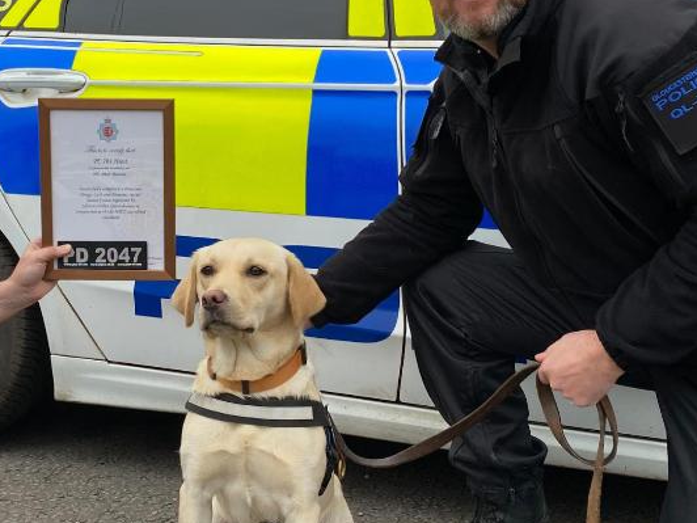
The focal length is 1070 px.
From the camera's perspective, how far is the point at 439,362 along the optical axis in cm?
231

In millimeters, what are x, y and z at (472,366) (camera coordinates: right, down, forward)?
(255, 218, 2260)

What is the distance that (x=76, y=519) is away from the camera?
2.59m

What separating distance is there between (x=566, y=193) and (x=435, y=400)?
627 mm

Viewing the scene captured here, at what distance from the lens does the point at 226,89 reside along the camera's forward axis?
257cm

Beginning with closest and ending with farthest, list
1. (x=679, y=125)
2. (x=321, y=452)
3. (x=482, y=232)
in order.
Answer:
(x=679, y=125)
(x=321, y=452)
(x=482, y=232)

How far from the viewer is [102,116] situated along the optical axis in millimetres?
2046

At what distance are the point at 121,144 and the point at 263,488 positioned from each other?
0.72 meters

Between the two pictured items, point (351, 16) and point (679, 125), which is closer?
point (679, 125)

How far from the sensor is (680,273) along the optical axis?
1796 millimetres

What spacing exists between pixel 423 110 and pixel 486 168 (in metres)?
0.40

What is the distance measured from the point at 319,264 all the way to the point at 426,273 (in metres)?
0.28

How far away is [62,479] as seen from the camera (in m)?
2.84

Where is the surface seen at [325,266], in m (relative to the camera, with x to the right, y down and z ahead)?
(-0.05, 0.01, 2.31)

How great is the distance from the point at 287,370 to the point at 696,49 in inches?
36.7

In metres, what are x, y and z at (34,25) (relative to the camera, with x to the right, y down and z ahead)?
(-0.86, -0.65, 2.87)

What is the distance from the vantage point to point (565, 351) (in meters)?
1.90

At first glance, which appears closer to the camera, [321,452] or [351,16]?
[321,452]

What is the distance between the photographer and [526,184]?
1953 mm

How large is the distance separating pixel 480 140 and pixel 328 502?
2.53 feet

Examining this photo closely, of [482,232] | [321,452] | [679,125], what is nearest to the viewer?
[679,125]

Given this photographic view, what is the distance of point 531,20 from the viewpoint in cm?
190
